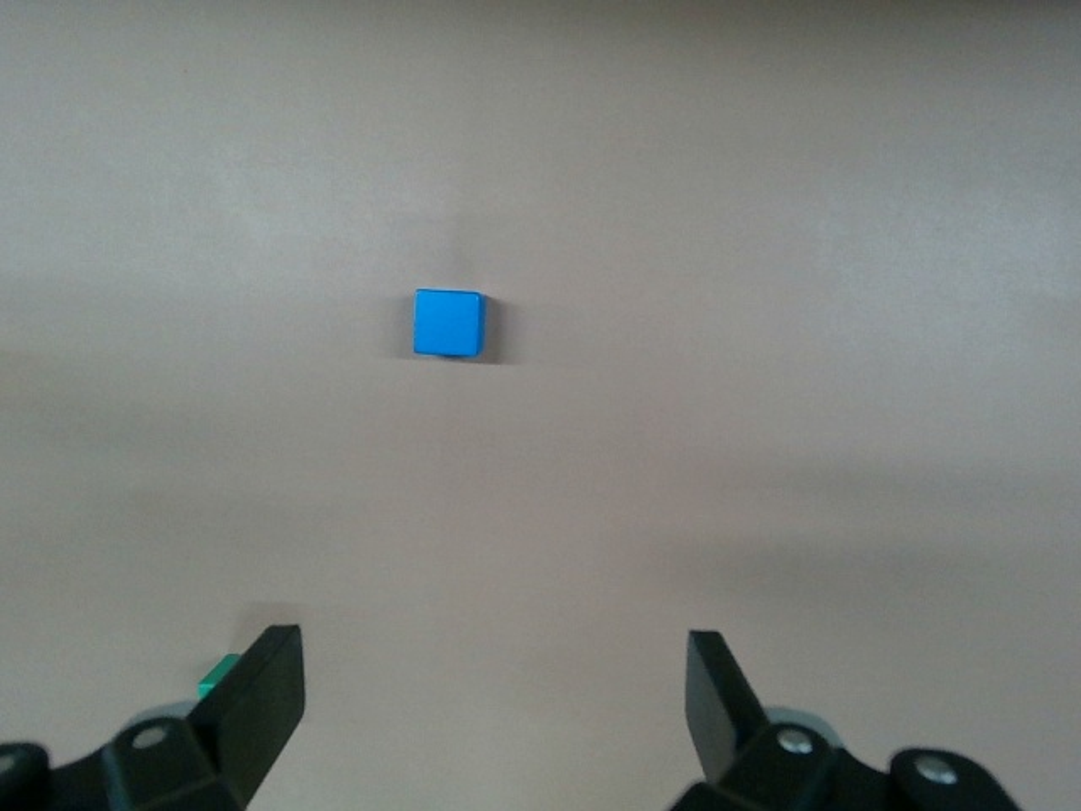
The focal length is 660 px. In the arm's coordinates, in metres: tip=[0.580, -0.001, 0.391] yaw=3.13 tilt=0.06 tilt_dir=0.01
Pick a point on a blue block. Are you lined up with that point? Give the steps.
Blue block: at (448, 323)
Spot straight below the gripper: (554, 424)
Gap right in the image: about -0.077 m
Gap up in the image: about 0.085 m
Image right, in the arm's axes = (cos(yaw), sin(yaw)) = (cos(3.13), sin(3.13)) = (-1.000, 0.012)
Image up, in the arm's axes = (-sin(yaw), cos(yaw)) = (-0.012, -1.000)
Move = gap right * image right + gap up * image up = -0.077 * (-1.000, 0.012) + 0.085 * (-0.012, -1.000) = (0.076, -0.086) m
New position = tip + move = (0.580, -0.001) + (0.076, -0.086) = (0.656, -0.087) m
Distance to move = sqrt(0.076^2 + (-0.086)^2) = 0.115 m
Lined up (within 0.02 m)? 0.115 >= 0.02, so no
